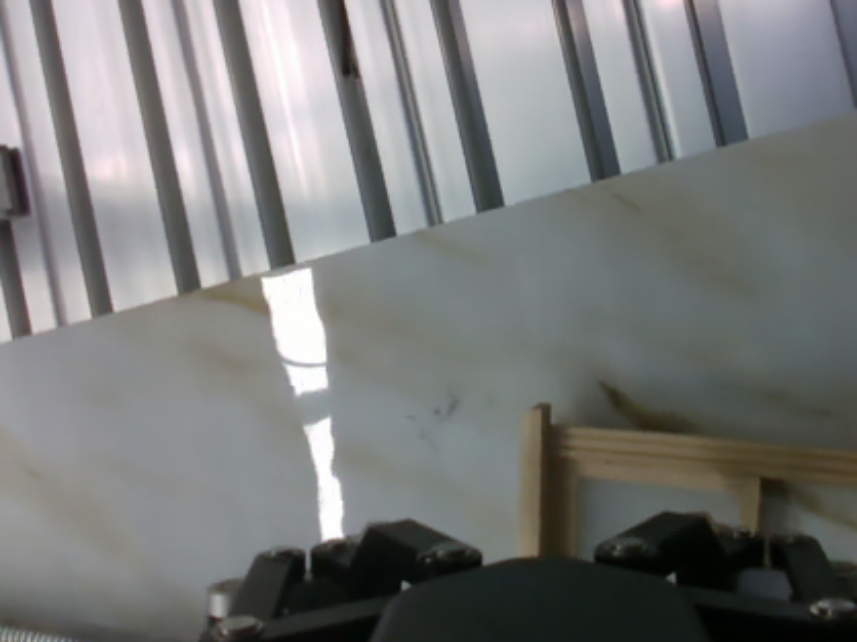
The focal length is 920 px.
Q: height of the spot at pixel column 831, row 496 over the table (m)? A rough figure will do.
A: 0.00
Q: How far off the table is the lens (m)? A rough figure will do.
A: 0.28
